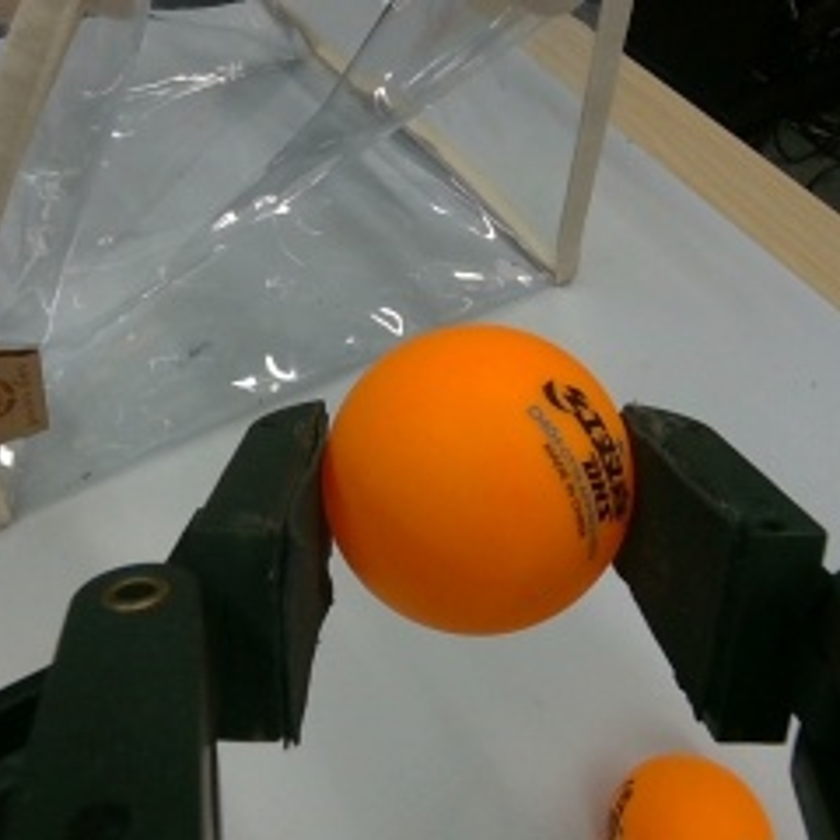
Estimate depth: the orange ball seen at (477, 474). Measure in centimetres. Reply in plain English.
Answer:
About 6.9 cm from the camera.
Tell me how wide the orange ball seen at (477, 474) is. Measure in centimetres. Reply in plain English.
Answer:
3.2 cm, roughly.
